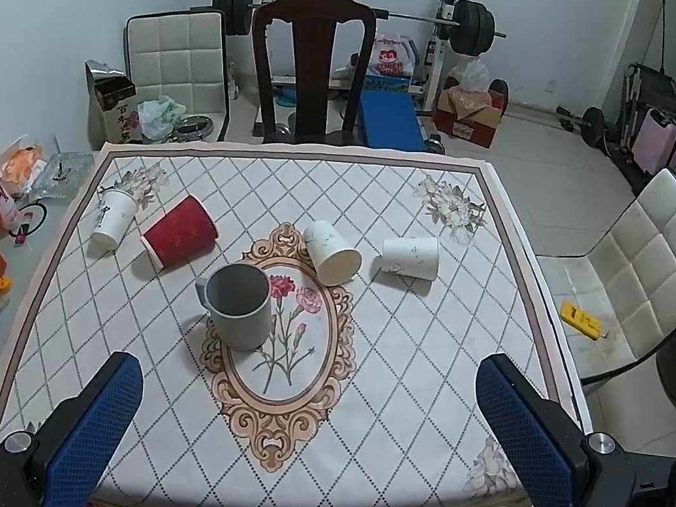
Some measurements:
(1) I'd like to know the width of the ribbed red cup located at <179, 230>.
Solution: In reality, the ribbed red cup located at <179, 230> is 10.5 cm wide.
